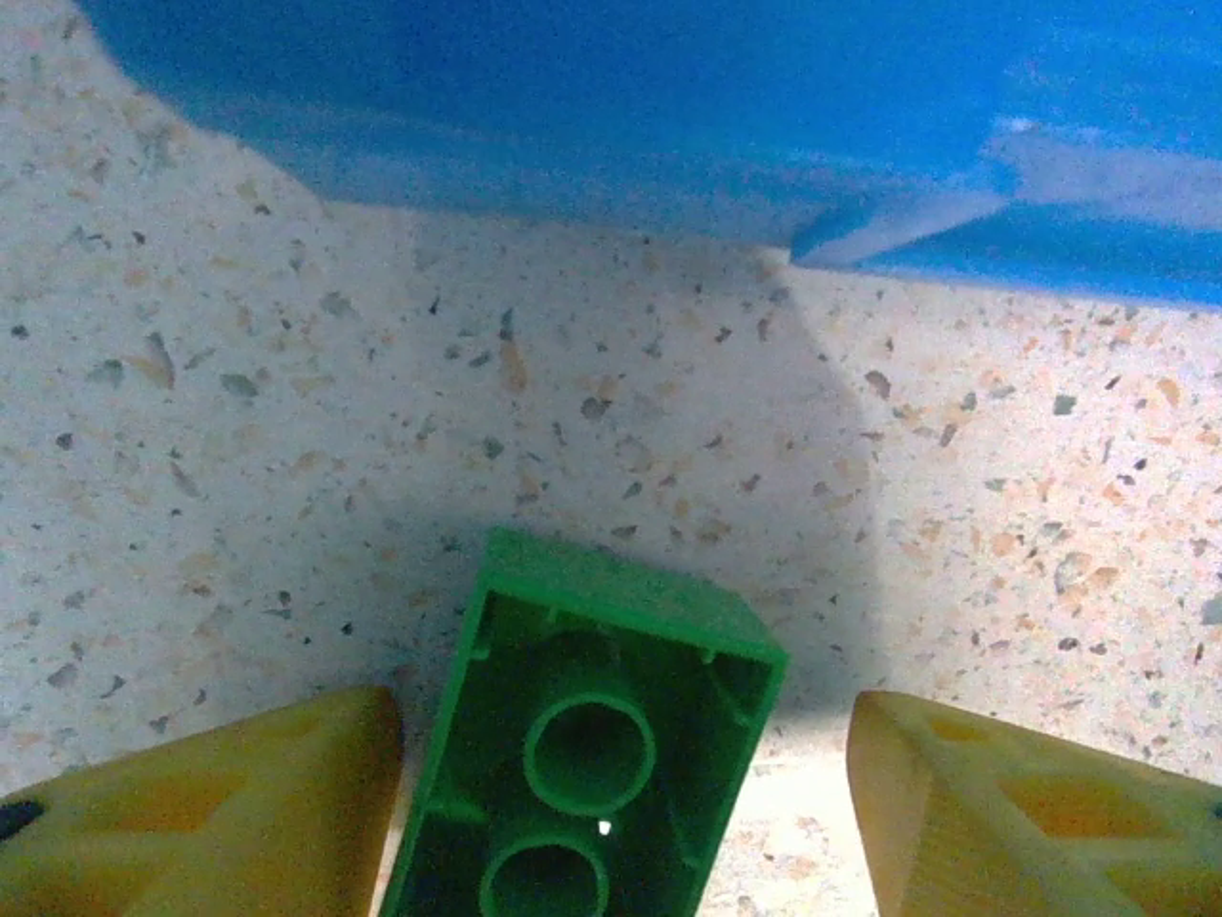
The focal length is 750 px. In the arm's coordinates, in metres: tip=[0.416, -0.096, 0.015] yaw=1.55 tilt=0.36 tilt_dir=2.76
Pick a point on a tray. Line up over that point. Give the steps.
Tray: pixel (573, 115)
Where the gripper would land: (620, 730)
Offset right in the image ≈ -0.009 m
Offset up in the image ≈ 0.057 m
Image right, in the arm's axes = (cos(yaw), sin(yaw)) = (cos(1.55), sin(1.55)) = (0.021, 1.000)
Image up, in the arm's axes = (-sin(yaw), cos(yaw)) = (-1.000, 0.021)
Move = offset right × image right + offset up × image up = -0.009 × (0.021, 1.000) + 0.057 × (-1.000, 0.021) = (-0.057, -0.008) m
New position = tip + move = (0.416, -0.096) + (-0.057, -0.008) = (0.359, -0.104) m
Length of the move = √((-0.057)² + (-0.008)²) = 0.058 m
Lined up before moving (within 0.02 m)? 0.058 ≥ 0.02, so no
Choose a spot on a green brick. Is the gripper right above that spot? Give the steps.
Green brick: pixel (573, 767)
Where the gripper would land: (620, 730)
Offset right in the image ≈ -0.007 m
Offset up in the image ≈ 0.003 m
Image right, in the arm's axes = (cos(yaw), sin(yaw)) = (cos(1.55), sin(1.55)) = (0.021, 1.000)
Image up, in the arm's axes = (-sin(yaw), cos(yaw)) = (-1.000, 0.021)
Move = offset right × image right + offset up × image up = -0.007 × (0.021, 1.000) + 0.003 × (-1.000, 0.021) = (-0.003, -0.007) m
New position = tip + move = (0.416, -0.096) + (-0.003, -0.007) = (0.413, -0.103) m
Length of the move = √((-0.003)² + (-0.007)²) = 0.008 m
Lined up (within 0.02 m)? 0.008 < 0.02, so yes
